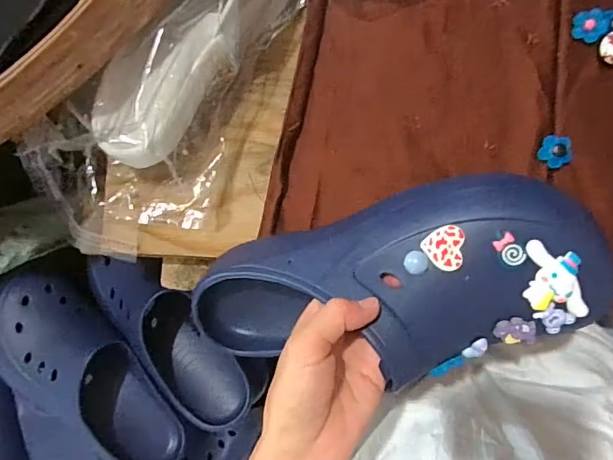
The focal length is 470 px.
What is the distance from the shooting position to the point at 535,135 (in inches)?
14.63

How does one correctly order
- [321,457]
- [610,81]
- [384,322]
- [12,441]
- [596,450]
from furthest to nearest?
[12,441] > [596,450] > [610,81] > [384,322] > [321,457]

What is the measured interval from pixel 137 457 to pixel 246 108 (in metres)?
0.45

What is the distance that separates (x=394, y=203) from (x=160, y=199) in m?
0.21

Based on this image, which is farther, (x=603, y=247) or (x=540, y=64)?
(x=540, y=64)

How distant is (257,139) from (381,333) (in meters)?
0.21

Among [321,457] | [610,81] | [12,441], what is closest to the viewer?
[321,457]

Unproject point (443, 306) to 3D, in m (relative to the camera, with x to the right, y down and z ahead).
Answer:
(0.088, 0.049, 0.297)

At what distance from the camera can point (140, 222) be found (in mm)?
412

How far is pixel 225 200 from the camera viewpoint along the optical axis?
0.41 m

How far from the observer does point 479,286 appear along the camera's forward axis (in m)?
0.30

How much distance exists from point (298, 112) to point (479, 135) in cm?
15.1

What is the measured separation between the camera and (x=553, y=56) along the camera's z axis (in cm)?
37.5

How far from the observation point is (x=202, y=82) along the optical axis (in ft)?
1.22

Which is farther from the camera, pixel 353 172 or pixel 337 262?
pixel 353 172

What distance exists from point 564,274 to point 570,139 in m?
0.13

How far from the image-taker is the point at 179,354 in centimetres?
59.1

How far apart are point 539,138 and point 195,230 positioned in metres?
0.29

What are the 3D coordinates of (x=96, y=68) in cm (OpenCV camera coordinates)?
(-15.8, -12.2, 36.0)

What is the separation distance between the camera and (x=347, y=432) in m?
0.27

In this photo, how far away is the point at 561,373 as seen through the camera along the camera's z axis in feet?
1.45

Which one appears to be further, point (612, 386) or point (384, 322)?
point (612, 386)

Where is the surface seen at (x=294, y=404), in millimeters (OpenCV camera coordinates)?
(-7, 95, 253)
